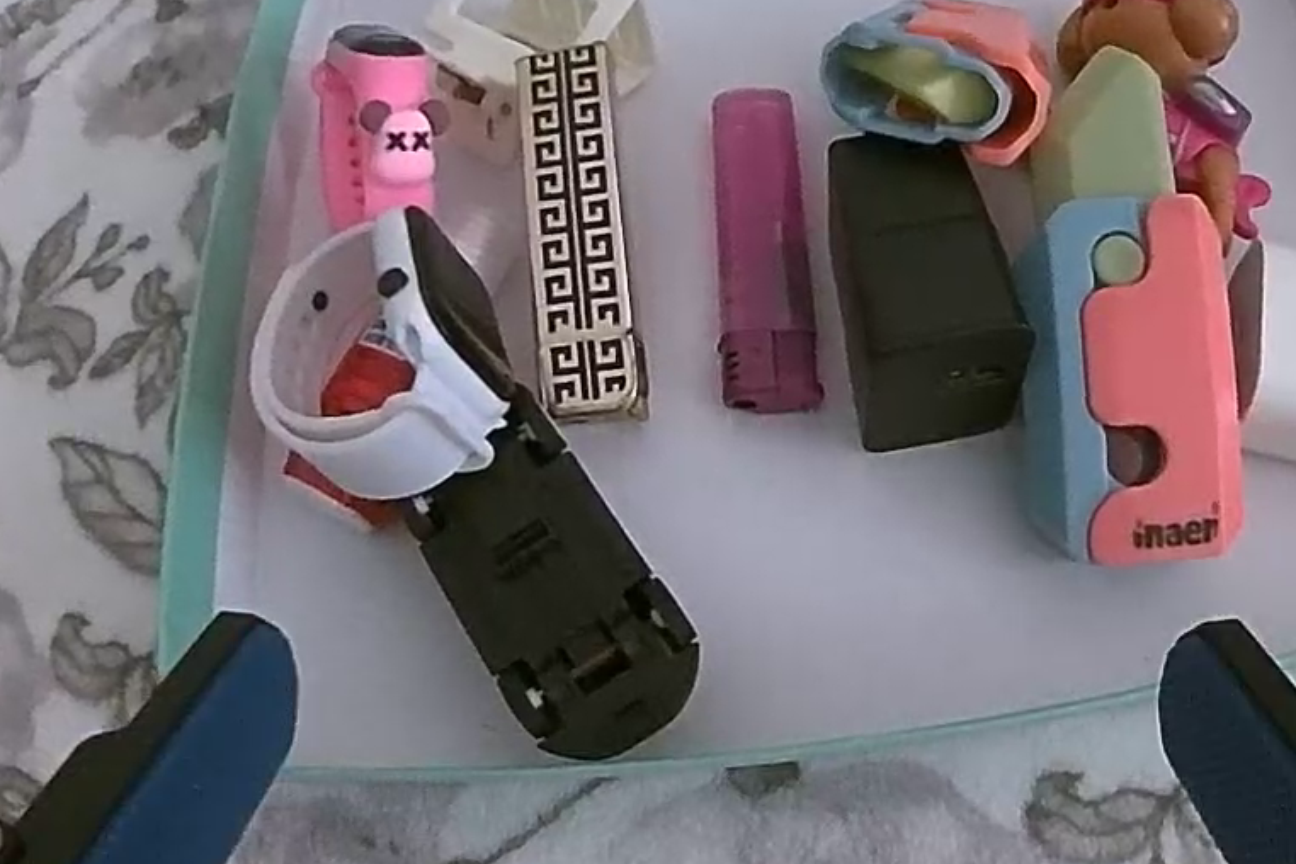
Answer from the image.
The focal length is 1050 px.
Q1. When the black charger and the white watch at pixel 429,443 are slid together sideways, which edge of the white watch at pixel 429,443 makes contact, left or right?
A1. right

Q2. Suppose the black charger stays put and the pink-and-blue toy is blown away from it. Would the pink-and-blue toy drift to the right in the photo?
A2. yes

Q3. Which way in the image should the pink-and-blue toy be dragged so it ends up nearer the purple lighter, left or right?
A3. left

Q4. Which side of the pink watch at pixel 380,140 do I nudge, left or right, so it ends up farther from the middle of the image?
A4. right

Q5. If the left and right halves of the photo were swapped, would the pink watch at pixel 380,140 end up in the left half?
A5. no

